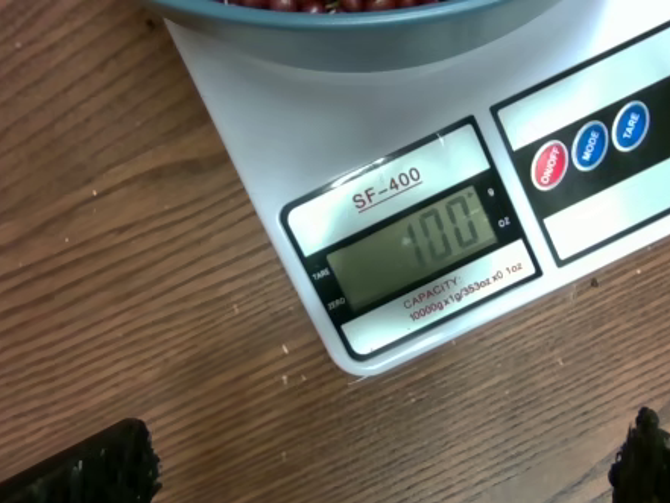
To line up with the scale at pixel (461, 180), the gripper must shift right.
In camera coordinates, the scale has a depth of 15.6 centimeters.
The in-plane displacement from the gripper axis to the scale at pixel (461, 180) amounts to 2.1 centimeters to the right and 3.0 centimeters up.
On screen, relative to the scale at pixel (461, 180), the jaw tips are lower.
